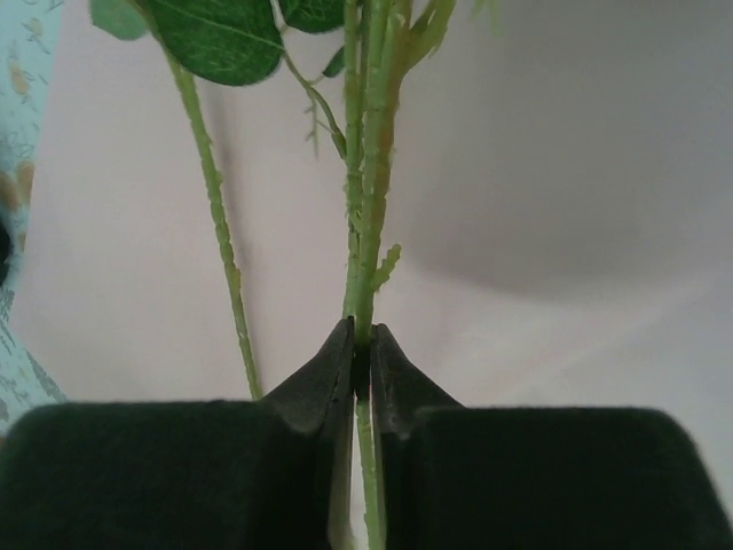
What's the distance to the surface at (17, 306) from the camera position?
365 millimetres
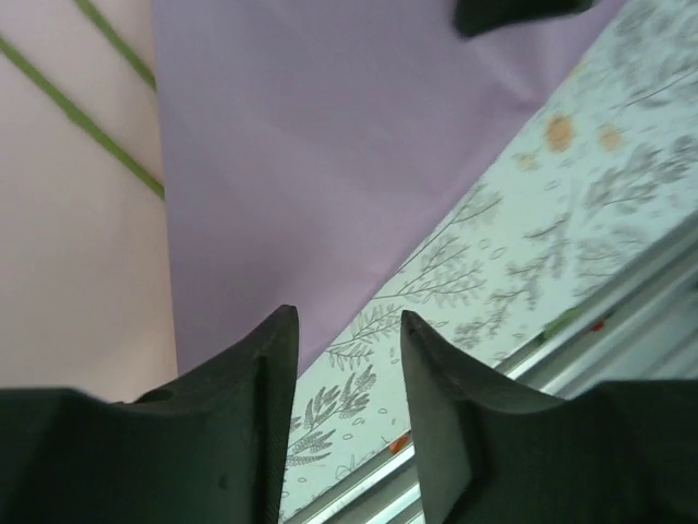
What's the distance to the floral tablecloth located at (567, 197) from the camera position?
268 millimetres
